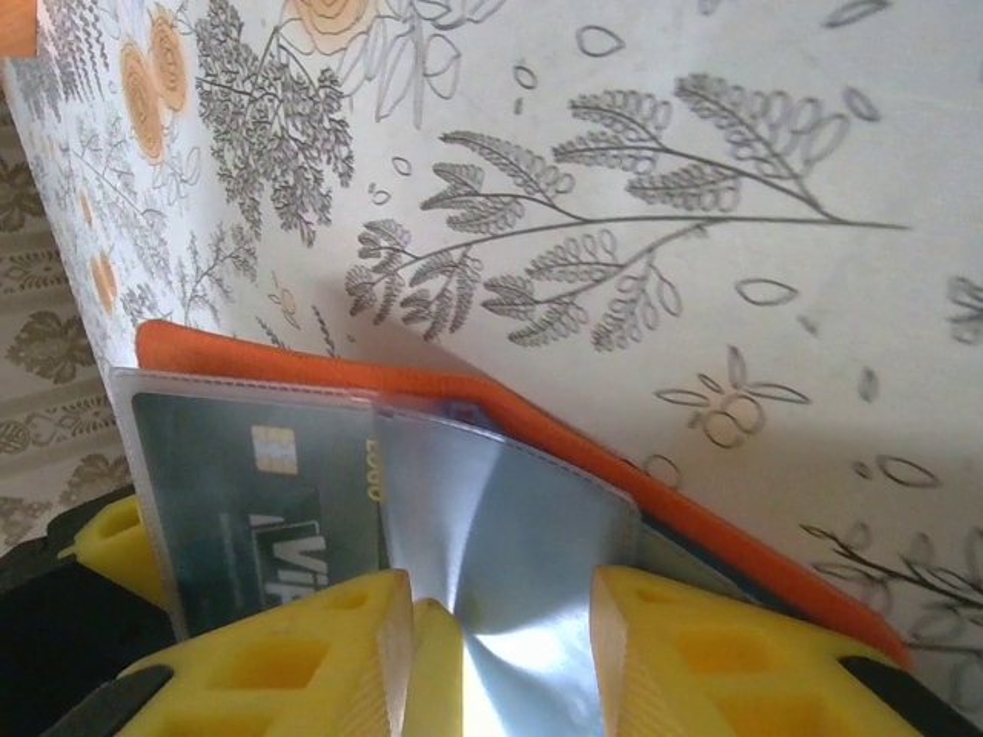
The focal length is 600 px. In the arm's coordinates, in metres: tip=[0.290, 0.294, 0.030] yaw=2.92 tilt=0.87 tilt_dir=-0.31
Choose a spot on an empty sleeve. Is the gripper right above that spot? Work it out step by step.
Empty sleeve: at (492, 524)
Where the gripper would land: (556, 563)
Offset right in the image: about -0.014 m
Offset up in the image: about 0.002 m
Image right, in the arm's axes = (cos(yaw), sin(yaw)) = (cos(2.92), sin(2.92)) = (-0.976, 0.220)
Image up, in the arm's axes = (-sin(yaw), cos(yaw)) = (-0.220, -0.976)
Move = offset right * image right + offset up * image up = -0.014 * (-0.976, 0.220) + 0.002 * (-0.220, -0.976) = (0.013, -0.005) m
New position = tip + move = (0.290, 0.294) + (0.013, -0.005) = (0.303, 0.289) m
Length of the move = sqrt(0.013^2 + (-0.005)^2) = 0.014 m
Lined up (within 0.02 m)? 0.014 < 0.02, so yes
